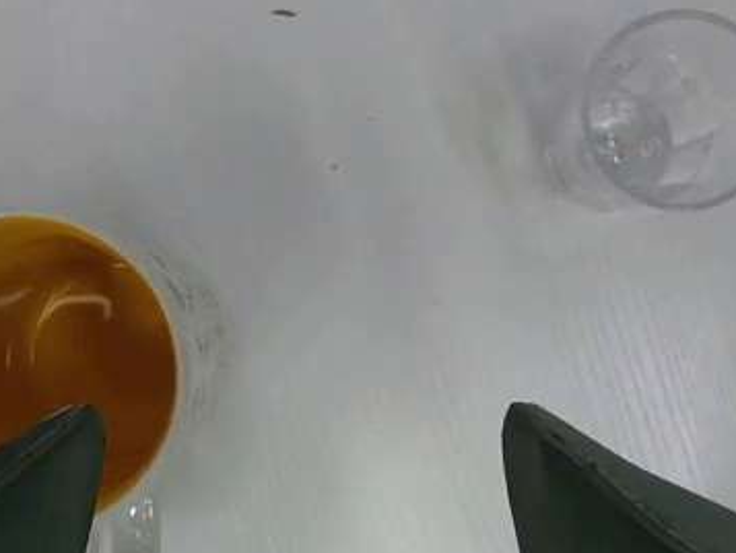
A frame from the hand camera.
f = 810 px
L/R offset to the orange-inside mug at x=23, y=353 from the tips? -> 0.110 meters to the left
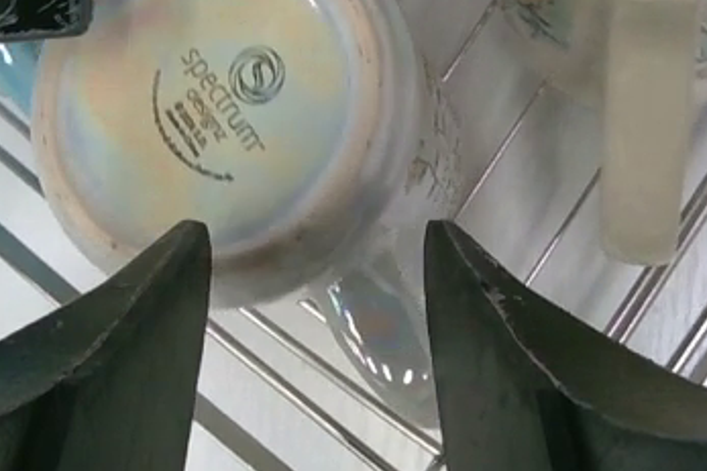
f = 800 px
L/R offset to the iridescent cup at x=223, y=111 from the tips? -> 0.019 meters to the left
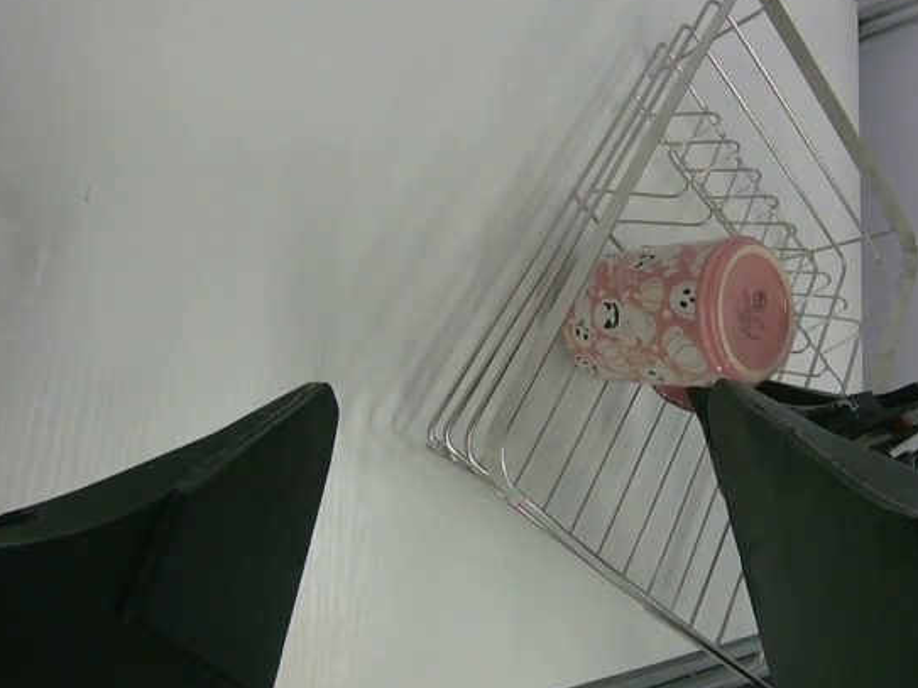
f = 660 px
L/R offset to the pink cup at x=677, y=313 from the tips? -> 0.083 meters to the right
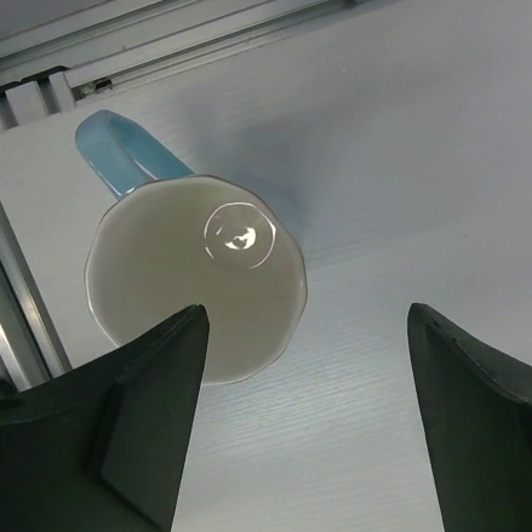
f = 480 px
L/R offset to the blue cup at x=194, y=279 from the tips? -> 0.045 meters to the left
